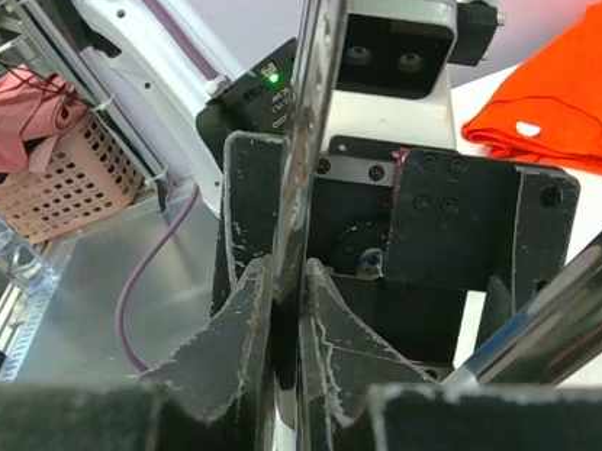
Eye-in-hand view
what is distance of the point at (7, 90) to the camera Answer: about 37.3 in
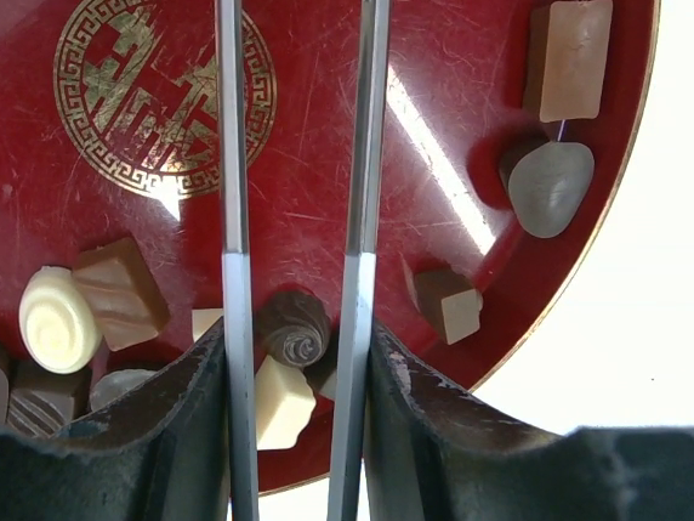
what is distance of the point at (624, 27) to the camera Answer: about 6.6 in
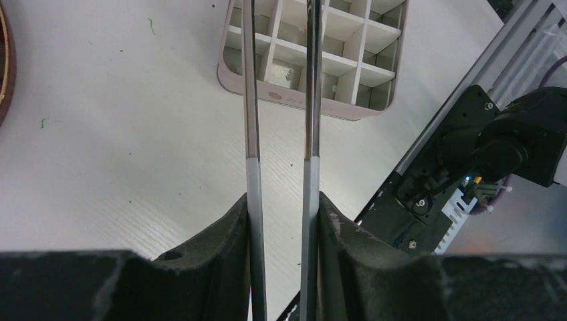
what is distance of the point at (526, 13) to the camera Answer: about 17.1 in
